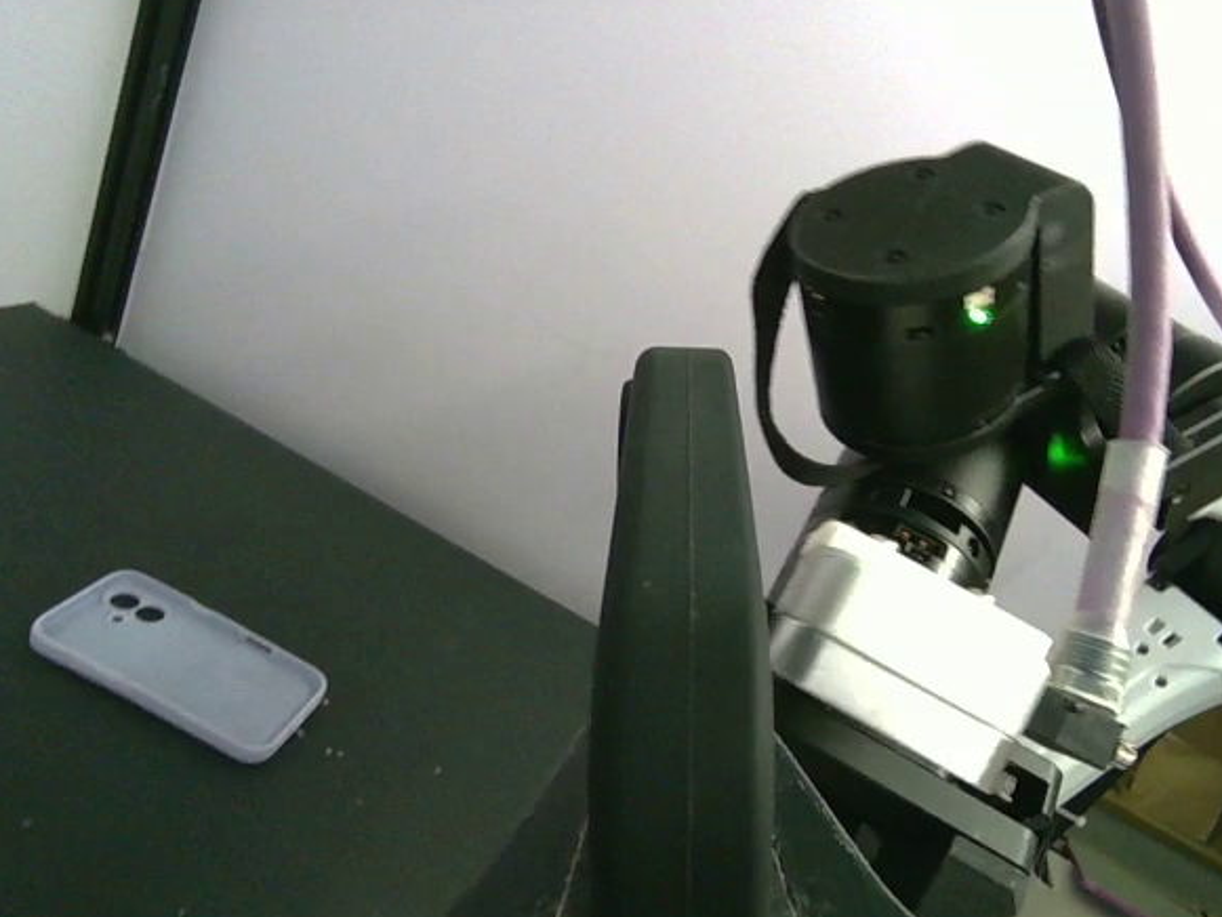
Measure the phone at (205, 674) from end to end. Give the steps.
Physical size ≈ 15.5 cm
Edge pixels: (65, 599), (299, 724)
Apparent size = √((299 − 65)² + (724 − 599)²) = 265 px
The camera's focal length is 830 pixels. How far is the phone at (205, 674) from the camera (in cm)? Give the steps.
Depth = focal length × physical size ÷ apparent size = 830 × 15.5 ÷ 265 = 48.5 cm
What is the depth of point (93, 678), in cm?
45.4
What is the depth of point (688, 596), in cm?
6.7
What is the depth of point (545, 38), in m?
0.630
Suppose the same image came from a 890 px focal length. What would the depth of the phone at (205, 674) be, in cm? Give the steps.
Depth = focal length × physical size ÷ apparent size = 890 × 15.5 ÷ 265 = 52.1 cm
